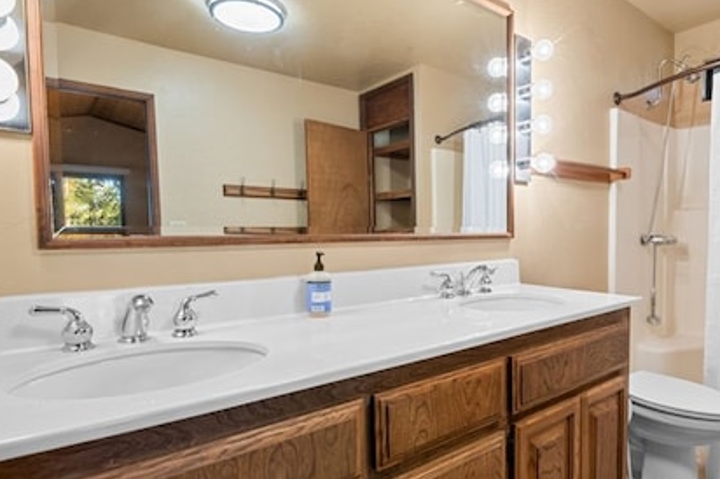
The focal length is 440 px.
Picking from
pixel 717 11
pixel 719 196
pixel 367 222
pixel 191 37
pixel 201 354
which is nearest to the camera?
pixel 201 354

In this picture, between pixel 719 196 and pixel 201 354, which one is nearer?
pixel 201 354

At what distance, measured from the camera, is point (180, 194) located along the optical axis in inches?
46.2

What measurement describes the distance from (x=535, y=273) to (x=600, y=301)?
1.66 feet

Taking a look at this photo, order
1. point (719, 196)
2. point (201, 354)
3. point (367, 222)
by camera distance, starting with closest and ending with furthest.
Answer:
point (201, 354)
point (367, 222)
point (719, 196)

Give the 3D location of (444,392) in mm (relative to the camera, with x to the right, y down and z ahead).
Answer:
(186, 324, 911)

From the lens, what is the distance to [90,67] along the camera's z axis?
111 centimetres

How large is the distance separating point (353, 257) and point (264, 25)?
701mm

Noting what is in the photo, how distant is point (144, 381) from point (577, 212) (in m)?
1.86

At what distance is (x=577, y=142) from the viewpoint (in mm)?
1987

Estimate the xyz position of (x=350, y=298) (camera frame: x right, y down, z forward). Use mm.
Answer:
(-15, 177, 1337)

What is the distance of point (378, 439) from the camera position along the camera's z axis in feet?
2.71

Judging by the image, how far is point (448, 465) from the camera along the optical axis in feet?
3.01

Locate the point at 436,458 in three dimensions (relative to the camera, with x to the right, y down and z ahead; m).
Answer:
(0.17, 0.46, 0.91)

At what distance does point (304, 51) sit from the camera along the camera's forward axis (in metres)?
1.35

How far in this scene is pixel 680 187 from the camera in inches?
98.4

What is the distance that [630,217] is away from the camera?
2239 millimetres

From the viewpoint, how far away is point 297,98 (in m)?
1.34

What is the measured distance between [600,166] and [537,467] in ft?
5.16

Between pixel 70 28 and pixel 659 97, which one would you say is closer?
pixel 70 28

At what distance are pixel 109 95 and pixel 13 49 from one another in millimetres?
170

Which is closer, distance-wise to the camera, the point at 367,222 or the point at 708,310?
the point at 367,222

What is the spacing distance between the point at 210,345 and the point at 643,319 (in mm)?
2341
